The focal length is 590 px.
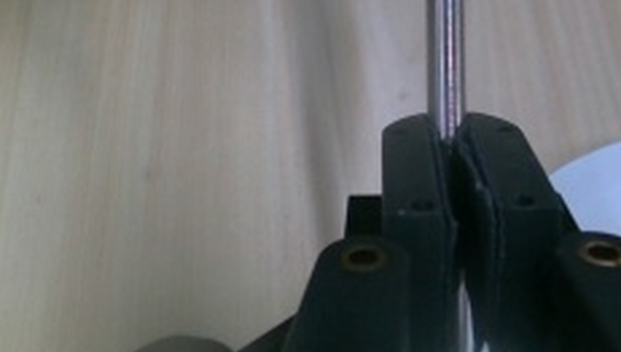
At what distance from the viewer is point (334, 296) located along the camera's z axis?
6.4 cm

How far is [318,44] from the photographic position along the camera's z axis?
0.680 feet

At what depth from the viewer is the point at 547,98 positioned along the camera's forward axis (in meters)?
0.200

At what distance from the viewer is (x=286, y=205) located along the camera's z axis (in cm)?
18.7

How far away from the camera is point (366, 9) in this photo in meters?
0.213

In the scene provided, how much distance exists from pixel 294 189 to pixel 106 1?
9.7 cm

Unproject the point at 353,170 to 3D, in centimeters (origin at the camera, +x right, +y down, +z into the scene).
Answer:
(1.4, -0.2, 19.1)

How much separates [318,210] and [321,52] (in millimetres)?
58

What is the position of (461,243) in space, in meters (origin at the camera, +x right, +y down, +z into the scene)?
(0.024, 0.010, 0.090)

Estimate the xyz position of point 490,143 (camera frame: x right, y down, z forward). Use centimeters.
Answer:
(2.9, -0.5, 9.1)

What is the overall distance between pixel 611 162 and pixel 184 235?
13.8cm

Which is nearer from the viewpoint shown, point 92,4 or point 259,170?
point 259,170

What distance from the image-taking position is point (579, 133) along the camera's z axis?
0.196 metres

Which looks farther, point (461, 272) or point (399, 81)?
point (399, 81)

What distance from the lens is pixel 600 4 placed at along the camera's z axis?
8.45 inches

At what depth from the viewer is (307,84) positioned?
0.202 metres

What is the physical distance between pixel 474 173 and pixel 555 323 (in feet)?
0.080

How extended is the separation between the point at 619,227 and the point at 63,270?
6.61 inches

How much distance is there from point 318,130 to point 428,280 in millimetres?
123

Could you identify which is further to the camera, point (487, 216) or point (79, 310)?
point (79, 310)

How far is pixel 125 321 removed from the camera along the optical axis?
0.580 feet

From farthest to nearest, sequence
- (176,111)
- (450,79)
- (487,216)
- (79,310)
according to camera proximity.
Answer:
(176,111) > (79,310) > (450,79) > (487,216)

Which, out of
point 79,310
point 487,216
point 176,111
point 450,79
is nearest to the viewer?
point 487,216
